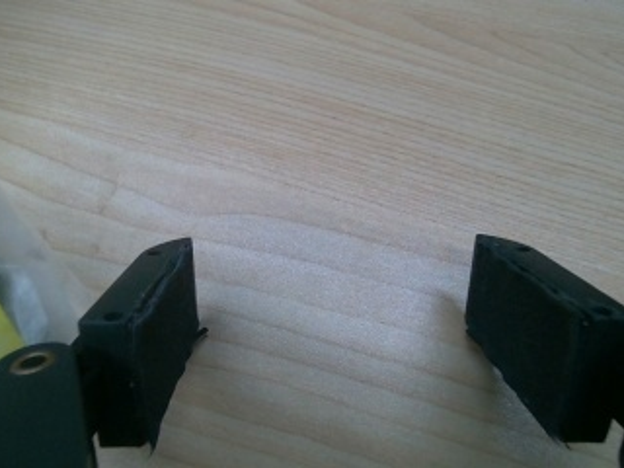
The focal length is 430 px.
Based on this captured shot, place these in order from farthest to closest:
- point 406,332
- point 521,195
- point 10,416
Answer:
point 521,195
point 406,332
point 10,416

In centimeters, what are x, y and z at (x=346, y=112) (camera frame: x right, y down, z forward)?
(1.1, -4.1, 14.2)

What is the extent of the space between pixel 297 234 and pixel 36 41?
0.133 metres

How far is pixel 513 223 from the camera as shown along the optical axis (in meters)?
0.121

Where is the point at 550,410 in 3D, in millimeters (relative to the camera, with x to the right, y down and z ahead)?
(37, 28, 68)

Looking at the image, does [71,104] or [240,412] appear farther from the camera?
[71,104]

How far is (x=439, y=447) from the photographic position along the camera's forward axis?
0.092m

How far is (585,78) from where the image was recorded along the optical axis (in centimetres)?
15.2

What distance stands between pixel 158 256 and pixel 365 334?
2.07 inches

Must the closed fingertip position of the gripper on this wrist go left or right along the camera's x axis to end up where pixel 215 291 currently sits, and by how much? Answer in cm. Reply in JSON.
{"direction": "left", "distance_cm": 2.9}

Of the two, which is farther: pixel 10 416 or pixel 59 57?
pixel 59 57

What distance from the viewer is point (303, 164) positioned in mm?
130

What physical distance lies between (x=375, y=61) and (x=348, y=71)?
0.012 metres

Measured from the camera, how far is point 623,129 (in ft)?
0.460

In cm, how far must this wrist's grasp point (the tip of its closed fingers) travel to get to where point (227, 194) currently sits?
3.6

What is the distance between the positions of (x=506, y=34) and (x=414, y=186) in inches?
3.36

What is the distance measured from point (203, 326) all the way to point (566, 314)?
76mm

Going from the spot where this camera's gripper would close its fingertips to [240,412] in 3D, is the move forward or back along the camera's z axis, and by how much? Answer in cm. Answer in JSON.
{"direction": "back", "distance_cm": 1.9}

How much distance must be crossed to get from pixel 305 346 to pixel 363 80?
96 millimetres

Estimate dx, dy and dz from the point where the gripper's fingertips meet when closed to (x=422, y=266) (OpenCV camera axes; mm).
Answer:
(25, 2, 1)

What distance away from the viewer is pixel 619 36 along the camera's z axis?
0.165m

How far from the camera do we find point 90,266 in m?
0.111

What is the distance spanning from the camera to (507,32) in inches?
6.50

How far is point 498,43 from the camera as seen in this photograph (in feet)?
0.529

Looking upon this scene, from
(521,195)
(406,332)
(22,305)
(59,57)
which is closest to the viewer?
(22,305)

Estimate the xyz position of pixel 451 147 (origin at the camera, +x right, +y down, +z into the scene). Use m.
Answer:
(0.044, -0.027, 0.135)

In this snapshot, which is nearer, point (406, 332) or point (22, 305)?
point (22, 305)
